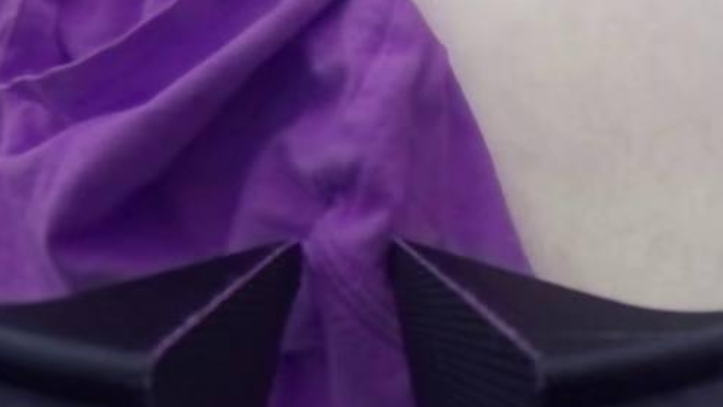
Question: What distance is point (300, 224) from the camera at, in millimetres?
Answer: 129 mm

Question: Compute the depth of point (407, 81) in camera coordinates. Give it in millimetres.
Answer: 121 mm

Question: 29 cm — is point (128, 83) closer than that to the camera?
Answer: Yes

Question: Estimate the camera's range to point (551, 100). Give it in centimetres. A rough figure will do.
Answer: 14 cm

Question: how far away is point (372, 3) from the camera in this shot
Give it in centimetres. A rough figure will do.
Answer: 13 cm

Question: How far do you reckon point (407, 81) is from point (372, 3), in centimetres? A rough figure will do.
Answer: 3 cm

